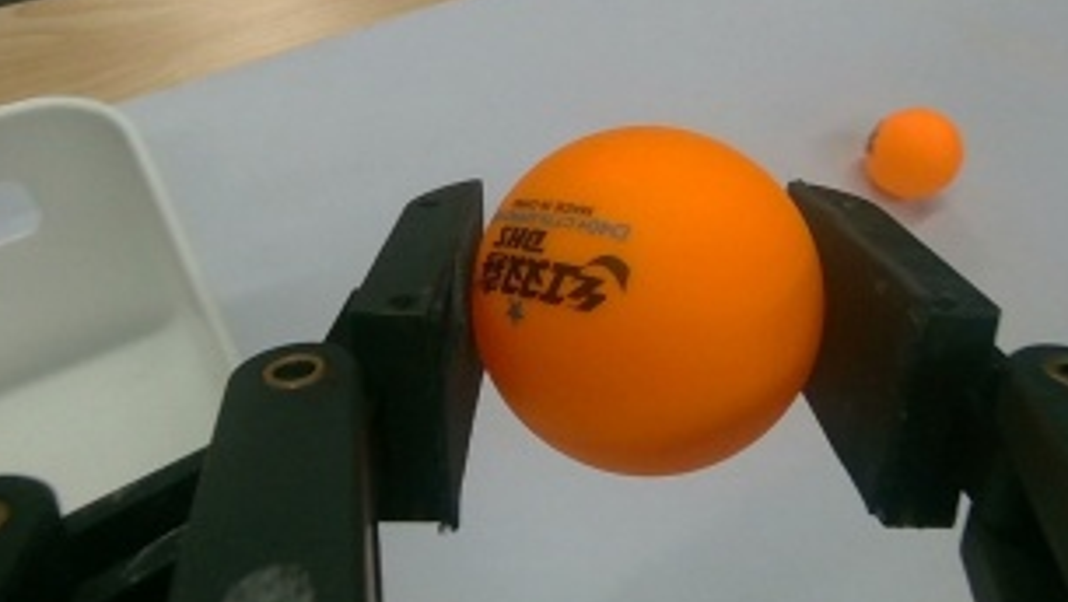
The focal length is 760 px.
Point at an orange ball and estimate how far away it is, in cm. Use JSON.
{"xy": [646, 302], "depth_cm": 8.1}
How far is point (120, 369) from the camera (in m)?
0.25
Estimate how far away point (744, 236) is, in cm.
8.5
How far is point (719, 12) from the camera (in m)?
0.41
